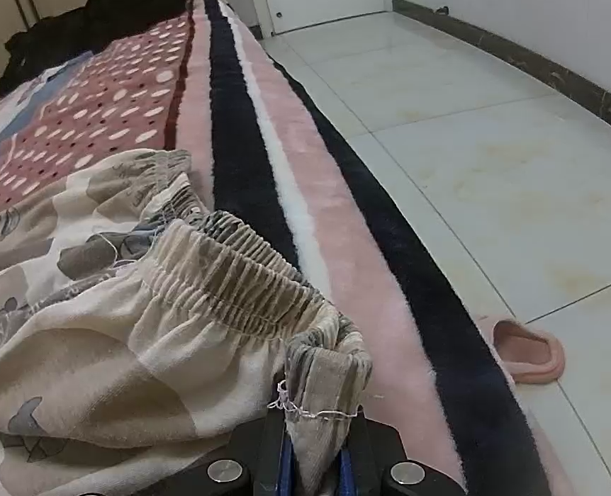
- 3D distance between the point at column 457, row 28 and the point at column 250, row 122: 2067 millimeters.
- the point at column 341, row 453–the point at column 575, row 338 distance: 741 millimeters.
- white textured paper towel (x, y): Not in the image.
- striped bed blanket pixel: column 246, row 133
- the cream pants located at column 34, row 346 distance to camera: 127 millimeters.
